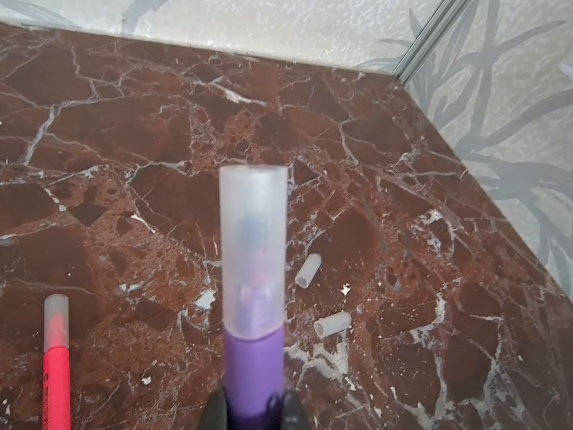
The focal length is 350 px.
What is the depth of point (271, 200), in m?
0.073
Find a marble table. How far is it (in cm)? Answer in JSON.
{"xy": [138, 147], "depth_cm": 37.7}
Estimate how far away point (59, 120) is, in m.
0.357
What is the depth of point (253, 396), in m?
0.078
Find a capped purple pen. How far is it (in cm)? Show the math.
Pixel: (253, 361)
Opposite edges: (224, 344), (283, 344)
Apparent span = 283 - 224 = 59 px
True span ~ 1.3 cm
Depth = focal length * true span / apparent span = 350 * 1.3 / 59 = 7.7 cm
